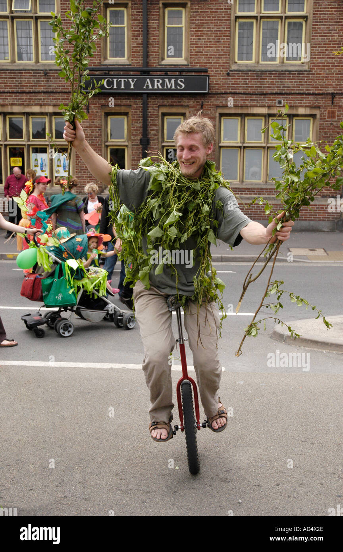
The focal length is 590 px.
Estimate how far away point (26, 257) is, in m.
6.906
